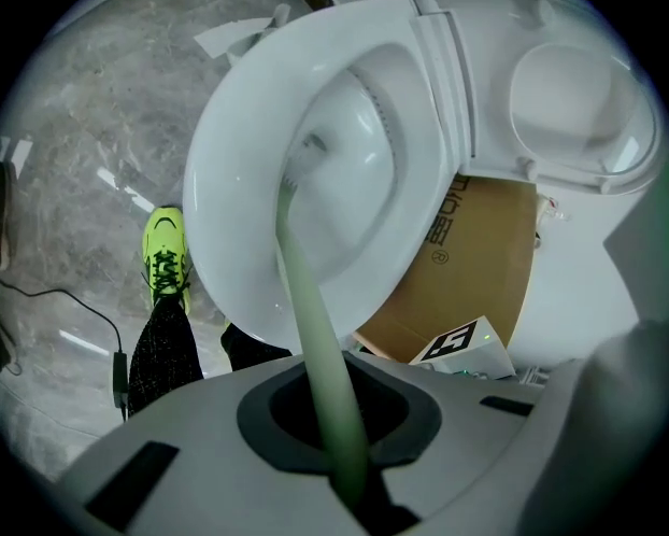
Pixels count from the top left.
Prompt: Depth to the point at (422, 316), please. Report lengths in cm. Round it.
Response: 30

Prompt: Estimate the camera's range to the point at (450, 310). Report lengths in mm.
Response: 271

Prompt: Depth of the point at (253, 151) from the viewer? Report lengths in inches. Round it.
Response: 3

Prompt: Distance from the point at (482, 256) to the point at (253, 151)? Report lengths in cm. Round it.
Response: 41

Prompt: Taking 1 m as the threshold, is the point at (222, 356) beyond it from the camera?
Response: No.

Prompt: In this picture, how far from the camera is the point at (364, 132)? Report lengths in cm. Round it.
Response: 31

